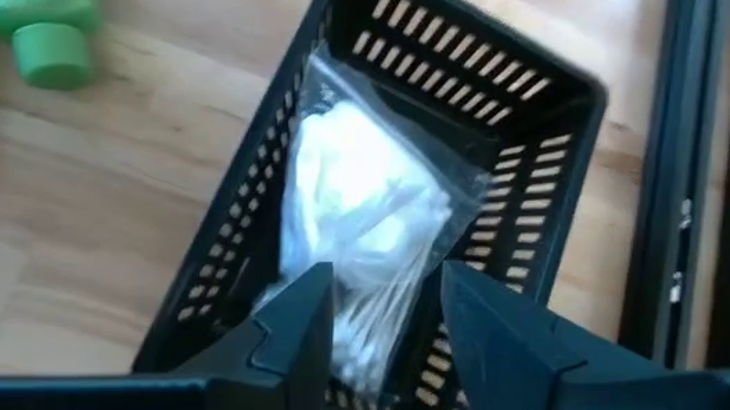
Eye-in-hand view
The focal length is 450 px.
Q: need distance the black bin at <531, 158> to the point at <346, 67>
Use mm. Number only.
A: 83
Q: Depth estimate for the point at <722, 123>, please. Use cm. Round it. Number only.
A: 25
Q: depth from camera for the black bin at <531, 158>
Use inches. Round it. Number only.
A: 7
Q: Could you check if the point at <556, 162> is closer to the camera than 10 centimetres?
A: no
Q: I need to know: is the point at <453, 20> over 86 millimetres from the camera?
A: yes
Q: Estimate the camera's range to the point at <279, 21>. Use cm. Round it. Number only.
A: 20
